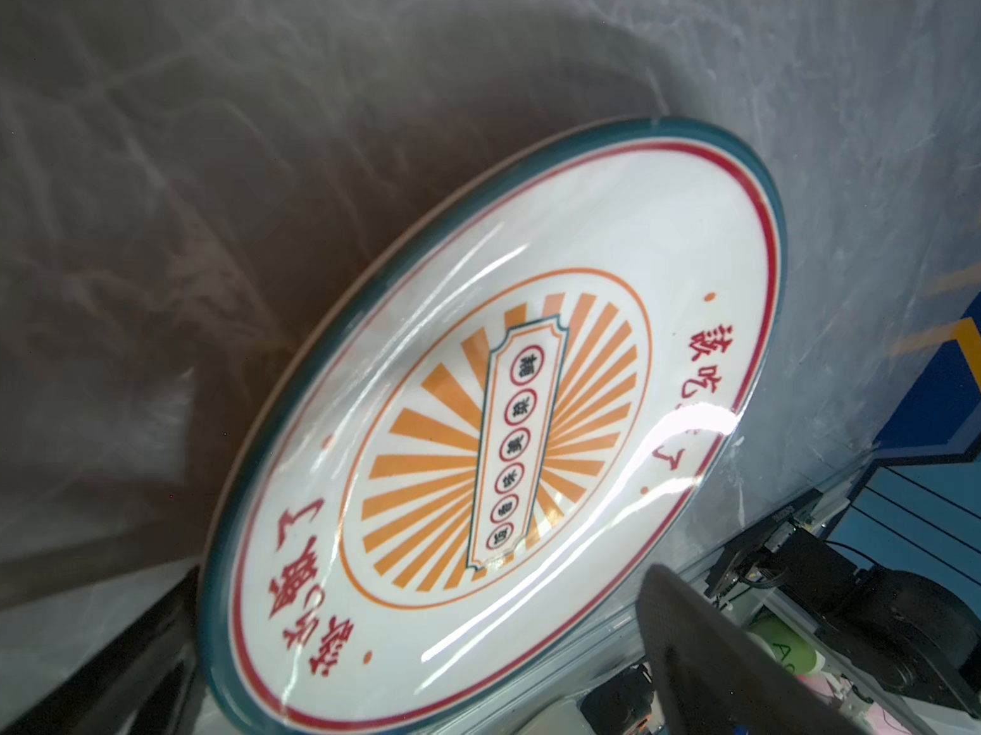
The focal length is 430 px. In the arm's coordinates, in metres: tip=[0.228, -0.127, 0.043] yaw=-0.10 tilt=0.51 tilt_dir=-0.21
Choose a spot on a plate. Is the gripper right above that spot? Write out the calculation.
Plate: at (500, 414)
Spot straight below the gripper: (382, 509)
Offset right in the picture ≈ 0.039 m
Offset up in the picture ≈ 0.014 m
Picture right, in the arm's axes = (cos(yaw), sin(yaw)) = (cos(-0.10), sin(-0.10)) = (0.995, -0.100)
Picture up, in the arm's axes = (-sin(yaw), cos(yaw)) = (0.100, 0.995)
Move = offset right × picture right + offset up × picture up = 0.039 × (0.995, -0.100) + 0.014 × (0.100, 0.995) = (0.040, 0.010) m
Goal = tip + move = (0.228, -0.127) + (0.040, 0.010) = (0.268, -0.117) m
Length of the move = √(0.040² + 0.010²) = 0.041 m
Lined up (within 0.02 m)? 0.041 ≥ 0.02, so no
